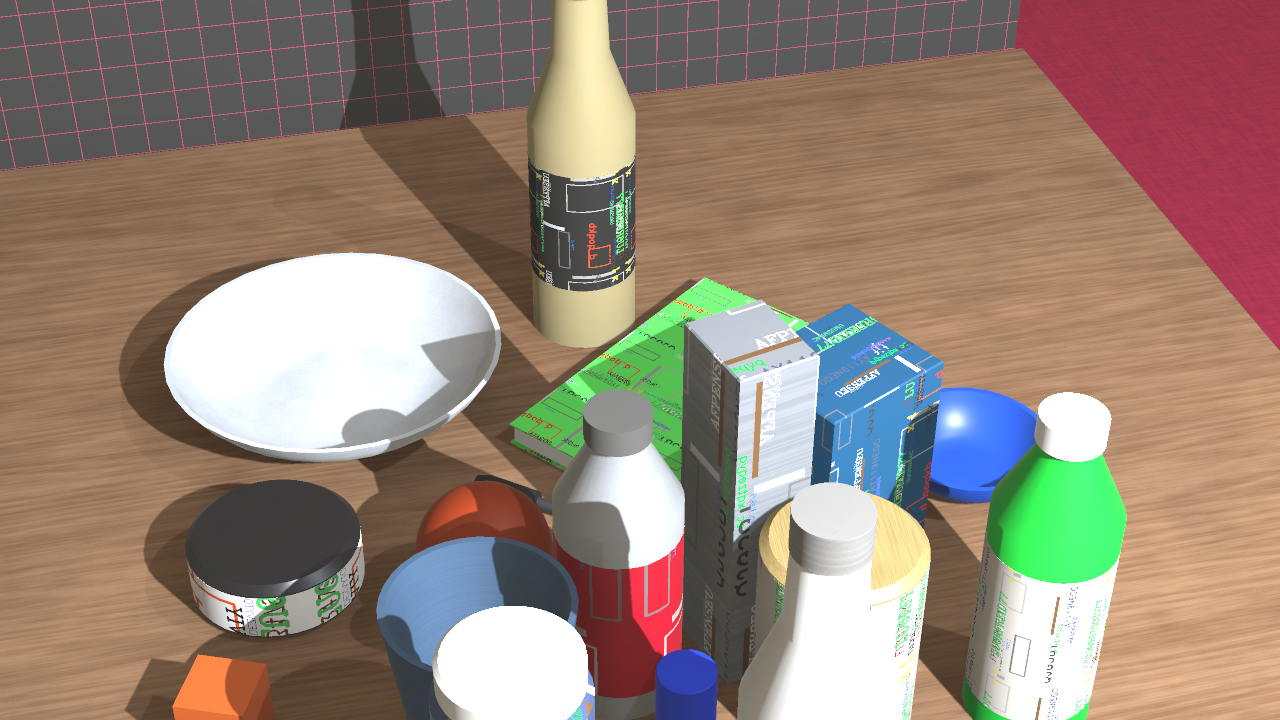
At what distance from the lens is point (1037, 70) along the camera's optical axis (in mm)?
1409

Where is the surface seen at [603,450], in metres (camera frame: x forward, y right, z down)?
(0.834, -0.015, 0.038)

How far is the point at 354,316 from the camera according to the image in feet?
3.759

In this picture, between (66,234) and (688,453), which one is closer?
(688,453)

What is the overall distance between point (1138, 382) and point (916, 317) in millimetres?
134

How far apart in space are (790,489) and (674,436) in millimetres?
190

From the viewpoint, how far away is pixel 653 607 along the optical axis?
0.874m

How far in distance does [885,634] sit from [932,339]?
0.345 meters

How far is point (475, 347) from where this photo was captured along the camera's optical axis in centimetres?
110.3

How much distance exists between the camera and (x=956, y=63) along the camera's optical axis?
4.647 feet

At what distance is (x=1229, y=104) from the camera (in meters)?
3.097

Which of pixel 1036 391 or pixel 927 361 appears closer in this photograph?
pixel 927 361

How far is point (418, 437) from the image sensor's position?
1.029m

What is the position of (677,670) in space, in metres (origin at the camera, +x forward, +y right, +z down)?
(0.854, 0.016, 0.135)

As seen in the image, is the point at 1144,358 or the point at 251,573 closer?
the point at 251,573

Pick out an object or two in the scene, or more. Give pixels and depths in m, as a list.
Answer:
- bottle [1047,571]: 0.835 m

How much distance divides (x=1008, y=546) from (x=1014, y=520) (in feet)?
0.042

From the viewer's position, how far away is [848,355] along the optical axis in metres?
0.923
